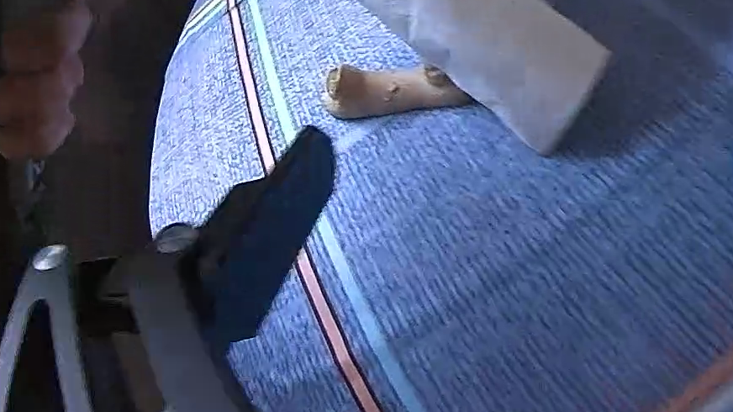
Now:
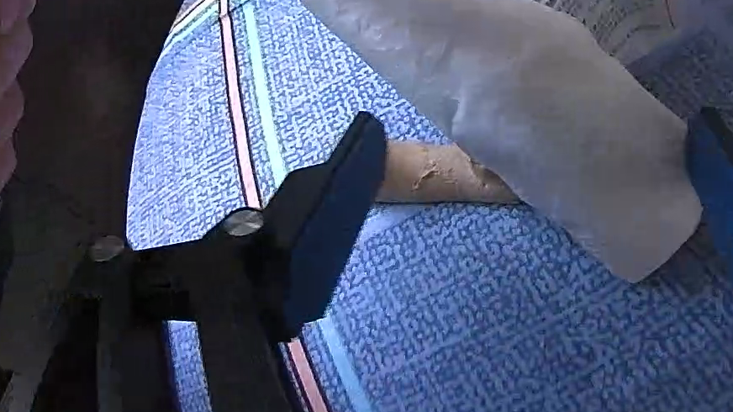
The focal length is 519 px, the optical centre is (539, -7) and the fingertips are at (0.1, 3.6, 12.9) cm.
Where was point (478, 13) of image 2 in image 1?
out of view
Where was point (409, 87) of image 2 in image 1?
[381, 8]
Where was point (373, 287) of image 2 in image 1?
[355, 179]
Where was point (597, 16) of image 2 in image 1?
out of view
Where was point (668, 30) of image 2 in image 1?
out of view
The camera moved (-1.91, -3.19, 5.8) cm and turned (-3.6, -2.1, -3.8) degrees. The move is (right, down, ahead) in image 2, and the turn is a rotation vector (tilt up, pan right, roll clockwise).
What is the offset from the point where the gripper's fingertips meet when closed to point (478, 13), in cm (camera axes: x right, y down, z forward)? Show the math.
Match in image 1: out of view, so can't triangulate
Depth by eye ≈ 11.9 cm
Right of the camera = (x − centre x) × depth / focal length = (478 − 539) × 11.9 / 519 = -1.4 cm
Down from the camera = (y − centre y) × depth / focal length = (13 − (-7)) × 11.9 / 519 = 0.5 cm
From the fingertips = (right, down, depth) − fingertips = (-1.4, 0.5, 11.9) − (0.1, 3.6, 12.9) = (-1.5, -3.1, -1.0) cm
Between the fingers? no
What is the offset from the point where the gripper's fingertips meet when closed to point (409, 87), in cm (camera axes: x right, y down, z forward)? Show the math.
Match in image 1: (381, 8)
Lens distortion: small
With the camera's turn undone = (381, 8) rotated by (3.6, 2.1, 3.8) degrees = (402, -34)
Disparity in y = -34 − 87 = -121 px
Pixels from centre = -34 − (-7) = -27 px
Depth = (focal length × move down − pixels from centre × move ahead) / disparity = (519 × (-3.19) − (-27) × 5.8) / (-121) = (-1655.61 − (-156.6)) / (-121) = -1499.01 / (-121) = 12.4 cm
Right of the camera = (x − centre x) × depth / focal length = (409 − 539) × 12.4 / 519 = -3.1 cm
Down from the camera = (y − centre y) × depth / focal length = (87 − (-7)) × 12.4 / 519 = 2.2 cm
From the fingertips = (right, down, depth) − fingertips = (-3.1, 2.2, 12.4) − (0.1, 3.6, 12.9) = (-3.2, -1.4, -0.5) cm
Between the fingers? maybe
